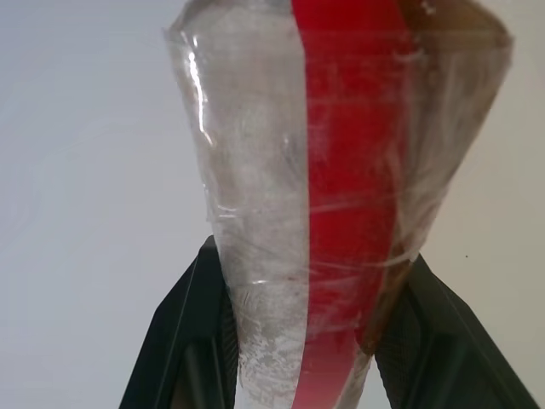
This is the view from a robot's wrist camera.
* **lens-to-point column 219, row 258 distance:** 7.4 cm
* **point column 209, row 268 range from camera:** 7.1 cm
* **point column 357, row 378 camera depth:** 8.1 cm
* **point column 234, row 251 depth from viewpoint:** 6.8 cm
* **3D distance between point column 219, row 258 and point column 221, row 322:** 1.5 cm
